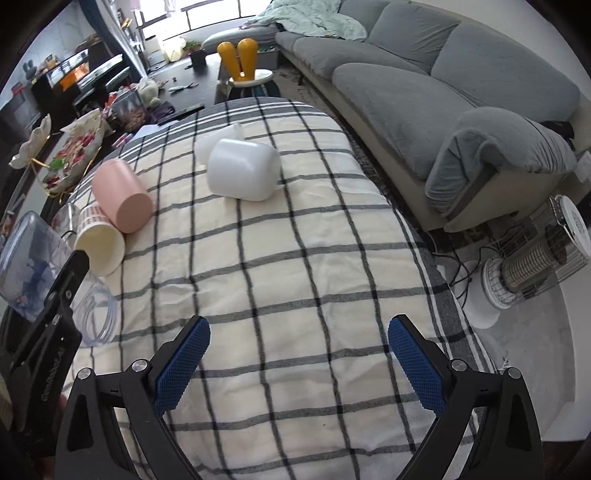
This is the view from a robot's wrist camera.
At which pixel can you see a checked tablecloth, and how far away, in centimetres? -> (296,259), 22cm
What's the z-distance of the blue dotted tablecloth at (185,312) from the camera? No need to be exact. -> No blue dotted tablecloth visible
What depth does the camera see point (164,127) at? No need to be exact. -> 50cm
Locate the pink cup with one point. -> (120,196)
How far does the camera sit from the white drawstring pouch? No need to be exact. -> Not in the image
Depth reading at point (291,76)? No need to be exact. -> 147cm
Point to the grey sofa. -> (425,92)
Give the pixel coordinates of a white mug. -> (242,170)
